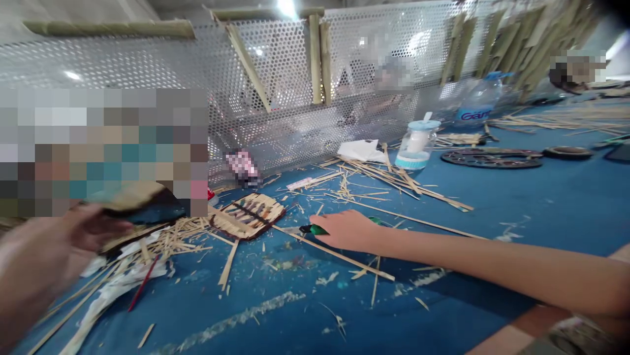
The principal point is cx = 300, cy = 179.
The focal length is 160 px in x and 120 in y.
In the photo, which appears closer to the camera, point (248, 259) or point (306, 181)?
point (248, 259)

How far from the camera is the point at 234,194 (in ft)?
1.67

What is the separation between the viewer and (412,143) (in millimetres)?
427

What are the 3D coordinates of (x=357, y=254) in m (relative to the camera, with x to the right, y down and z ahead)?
(0.097, 0.168, 0.263)

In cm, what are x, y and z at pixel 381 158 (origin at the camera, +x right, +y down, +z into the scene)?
(27.5, -9.5, 53.3)

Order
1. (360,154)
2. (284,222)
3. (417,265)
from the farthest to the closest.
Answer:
(360,154), (284,222), (417,265)

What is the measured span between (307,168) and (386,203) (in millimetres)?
314

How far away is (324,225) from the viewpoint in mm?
278

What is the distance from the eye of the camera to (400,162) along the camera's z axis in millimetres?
496

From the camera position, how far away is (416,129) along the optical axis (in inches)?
15.63

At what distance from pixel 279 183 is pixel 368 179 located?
0.913 feet

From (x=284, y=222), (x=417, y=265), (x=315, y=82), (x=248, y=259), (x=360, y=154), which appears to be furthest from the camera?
(x=360, y=154)

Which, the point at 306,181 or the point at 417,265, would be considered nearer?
the point at 417,265

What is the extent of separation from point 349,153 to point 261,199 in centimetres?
36.9

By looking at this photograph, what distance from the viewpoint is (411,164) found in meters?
0.48

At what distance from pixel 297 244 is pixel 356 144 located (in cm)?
46.5

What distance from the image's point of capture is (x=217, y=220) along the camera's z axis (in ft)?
1.31

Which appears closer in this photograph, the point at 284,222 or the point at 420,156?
the point at 284,222

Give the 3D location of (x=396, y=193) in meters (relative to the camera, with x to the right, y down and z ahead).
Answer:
(0.236, 0.045, 0.385)

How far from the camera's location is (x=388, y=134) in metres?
0.69

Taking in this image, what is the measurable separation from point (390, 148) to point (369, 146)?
0.15 meters

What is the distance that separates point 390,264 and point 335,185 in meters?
0.27

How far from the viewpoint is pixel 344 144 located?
56.8cm
